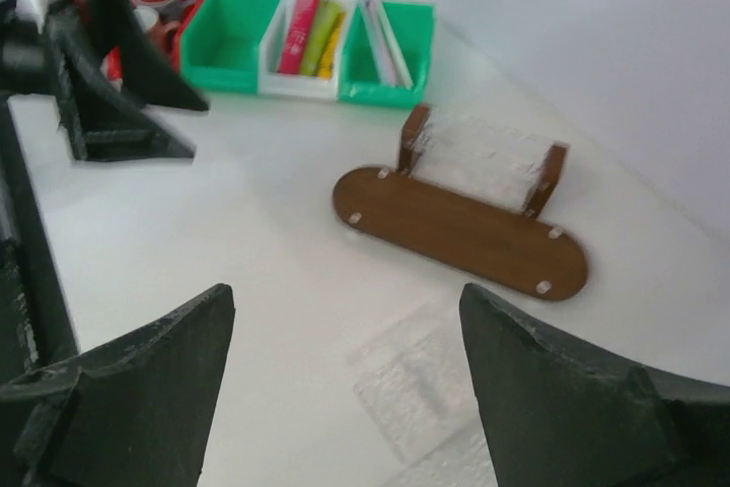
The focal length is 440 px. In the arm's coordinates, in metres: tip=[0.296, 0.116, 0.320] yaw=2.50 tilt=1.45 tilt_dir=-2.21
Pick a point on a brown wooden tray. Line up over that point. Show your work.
Brown wooden tray: pixel (517, 251)
Where the gripper would land: (364, 436)
Error right in the image ≈ 0.176 m
Error up in the image ≈ 0.186 m
Image right, in the arm's axes = (cos(yaw), sin(yaw)) = (cos(2.50), sin(2.50)) = (-0.801, 0.598)
Image up, in the arm's axes = (-sin(yaw), cos(yaw)) = (-0.598, -0.801)
Move = error right · image right + error up · image up = 0.176 · (-0.801, 0.598) + 0.186 · (-0.598, -0.801) = (-0.252, -0.044) m
New position = tip + move = (0.296, 0.116) + (-0.252, -0.044) = (0.044, 0.072) m
Distance to move = √((-0.252)² + (-0.044)²) = 0.256 m
Lined up already (within 0.02 m)? 0.256 ≥ 0.02, so no
